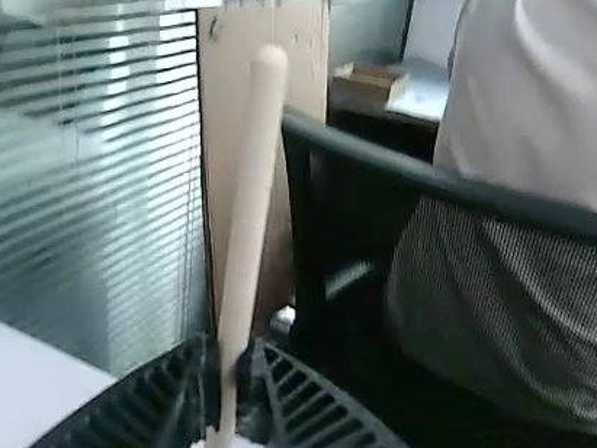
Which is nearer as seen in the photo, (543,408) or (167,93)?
(543,408)

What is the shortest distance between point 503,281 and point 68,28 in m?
0.56

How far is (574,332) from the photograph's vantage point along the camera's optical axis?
0.63 meters

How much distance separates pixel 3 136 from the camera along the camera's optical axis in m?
0.73

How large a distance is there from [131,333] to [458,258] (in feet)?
1.89

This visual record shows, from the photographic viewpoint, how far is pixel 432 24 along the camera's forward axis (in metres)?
1.67

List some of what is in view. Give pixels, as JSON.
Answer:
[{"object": "single chopstick", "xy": [252, 188]}]

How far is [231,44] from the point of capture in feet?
2.79

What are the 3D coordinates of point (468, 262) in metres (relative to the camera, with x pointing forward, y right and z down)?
(0.686, 0.170, 0.039)

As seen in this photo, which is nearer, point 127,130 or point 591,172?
point 591,172

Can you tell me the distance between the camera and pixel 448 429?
2.481ft

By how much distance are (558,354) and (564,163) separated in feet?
0.59

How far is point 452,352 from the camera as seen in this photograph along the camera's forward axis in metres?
0.74

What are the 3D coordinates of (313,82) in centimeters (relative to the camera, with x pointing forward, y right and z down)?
(103.8, 2.2, -22.0)

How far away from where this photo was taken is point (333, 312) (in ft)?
2.70

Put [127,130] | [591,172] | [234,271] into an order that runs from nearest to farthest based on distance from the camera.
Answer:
[234,271] < [591,172] < [127,130]

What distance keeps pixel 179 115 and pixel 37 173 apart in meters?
0.28

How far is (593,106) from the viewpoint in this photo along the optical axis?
612 mm
